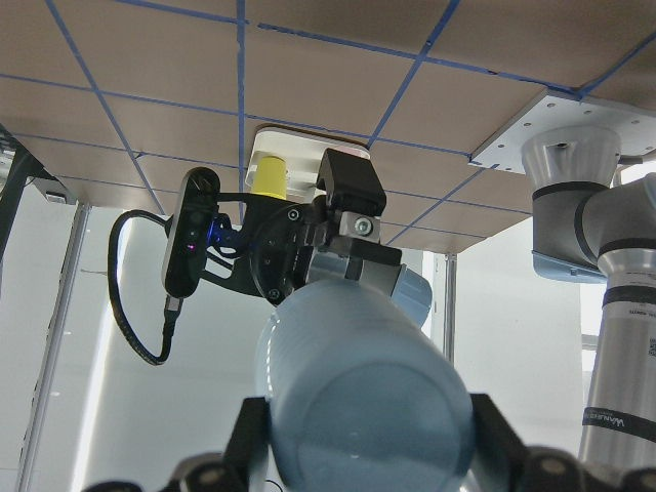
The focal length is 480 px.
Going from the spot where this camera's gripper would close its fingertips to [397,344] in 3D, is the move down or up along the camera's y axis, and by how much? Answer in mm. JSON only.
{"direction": "up", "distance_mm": 29}

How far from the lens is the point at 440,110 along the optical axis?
75.1 cm

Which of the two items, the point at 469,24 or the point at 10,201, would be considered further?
the point at 10,201

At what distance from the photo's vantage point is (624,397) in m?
0.52

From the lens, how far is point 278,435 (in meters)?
0.14

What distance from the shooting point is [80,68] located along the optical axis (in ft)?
2.34

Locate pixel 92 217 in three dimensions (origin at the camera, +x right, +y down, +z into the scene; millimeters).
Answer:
(-714, -90, 1435)

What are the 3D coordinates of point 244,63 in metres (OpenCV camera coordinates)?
(-0.120, -0.261, 0.672)

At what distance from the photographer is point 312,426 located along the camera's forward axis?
0.14m

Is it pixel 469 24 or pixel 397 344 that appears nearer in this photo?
pixel 397 344

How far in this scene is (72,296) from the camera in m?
1.40

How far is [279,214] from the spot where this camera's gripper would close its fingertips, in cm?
19.4

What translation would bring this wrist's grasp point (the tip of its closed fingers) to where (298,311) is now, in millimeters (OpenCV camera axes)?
(-24, -34, 20)

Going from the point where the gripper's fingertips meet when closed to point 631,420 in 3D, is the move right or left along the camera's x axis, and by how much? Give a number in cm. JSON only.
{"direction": "right", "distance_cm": 31.3}

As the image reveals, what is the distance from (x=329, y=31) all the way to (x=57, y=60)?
1.352 ft

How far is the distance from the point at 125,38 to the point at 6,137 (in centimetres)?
54.8

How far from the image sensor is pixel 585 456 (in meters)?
0.54

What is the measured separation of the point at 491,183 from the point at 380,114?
0.36 meters

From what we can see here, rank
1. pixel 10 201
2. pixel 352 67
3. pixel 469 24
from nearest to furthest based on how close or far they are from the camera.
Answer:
pixel 469 24, pixel 352 67, pixel 10 201

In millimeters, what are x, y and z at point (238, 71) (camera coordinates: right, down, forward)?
(-133, -257, 693)

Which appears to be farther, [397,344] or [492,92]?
[492,92]

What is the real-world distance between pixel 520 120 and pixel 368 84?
243 millimetres

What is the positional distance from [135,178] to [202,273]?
3.030ft

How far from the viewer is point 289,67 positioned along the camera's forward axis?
67.2cm

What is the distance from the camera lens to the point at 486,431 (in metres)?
0.13

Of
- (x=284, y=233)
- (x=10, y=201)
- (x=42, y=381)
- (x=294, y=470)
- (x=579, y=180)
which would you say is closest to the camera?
(x=294, y=470)

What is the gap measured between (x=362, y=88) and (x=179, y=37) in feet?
0.86
